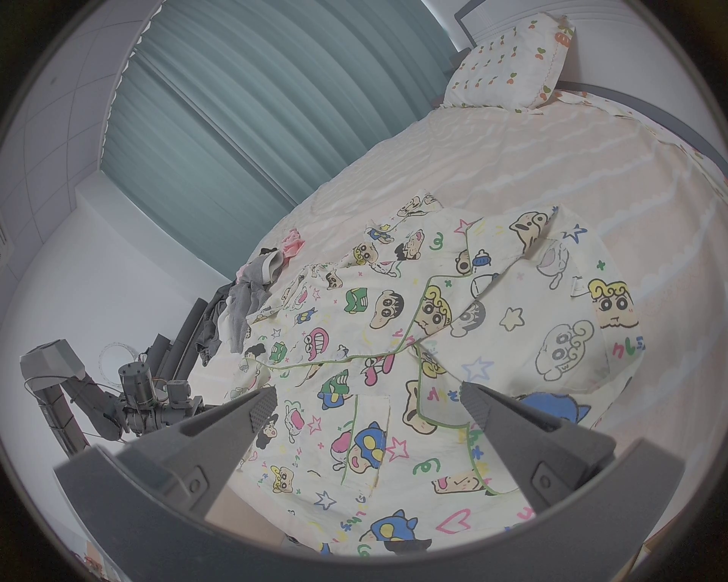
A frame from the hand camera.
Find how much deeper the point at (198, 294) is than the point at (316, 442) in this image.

1828 mm

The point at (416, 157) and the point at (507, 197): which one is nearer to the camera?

The point at (507, 197)

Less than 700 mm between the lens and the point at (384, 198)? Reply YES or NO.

YES

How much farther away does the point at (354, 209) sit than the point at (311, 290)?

130 mm

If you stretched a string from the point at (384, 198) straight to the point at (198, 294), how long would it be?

2650 mm

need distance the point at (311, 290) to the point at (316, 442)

261 mm

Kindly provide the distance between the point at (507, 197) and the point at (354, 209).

377 mm

